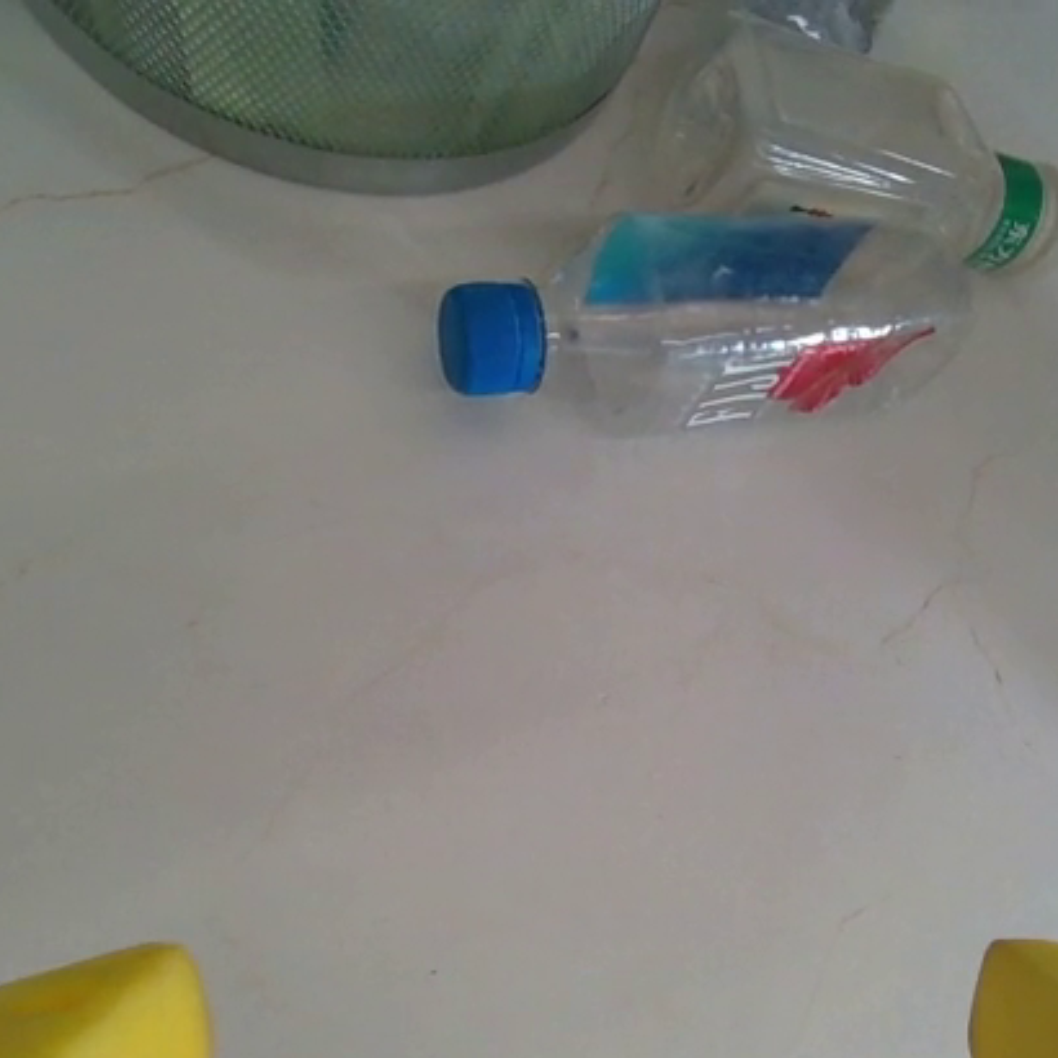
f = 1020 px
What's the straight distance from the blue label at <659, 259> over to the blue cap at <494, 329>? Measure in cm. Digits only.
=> 5.0
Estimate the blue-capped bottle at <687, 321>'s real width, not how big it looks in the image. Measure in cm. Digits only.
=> 5.9
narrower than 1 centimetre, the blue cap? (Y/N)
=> N
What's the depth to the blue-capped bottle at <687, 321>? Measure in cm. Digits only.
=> 27.6
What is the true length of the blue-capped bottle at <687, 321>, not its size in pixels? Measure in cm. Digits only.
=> 15.8
